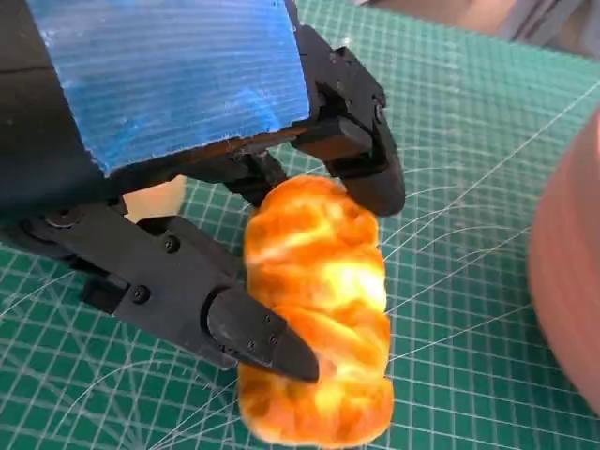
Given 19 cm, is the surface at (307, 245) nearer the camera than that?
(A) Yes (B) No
(A)
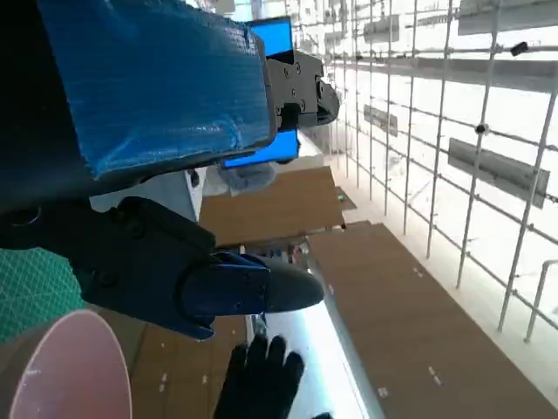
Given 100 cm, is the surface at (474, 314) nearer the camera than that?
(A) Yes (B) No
(B)
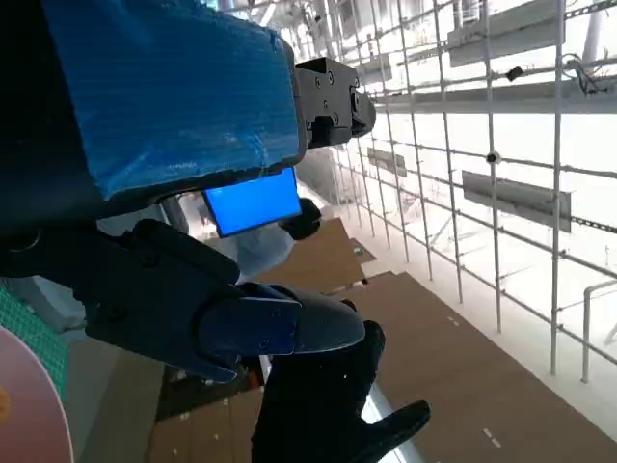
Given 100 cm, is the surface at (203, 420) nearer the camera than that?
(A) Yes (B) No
(B)
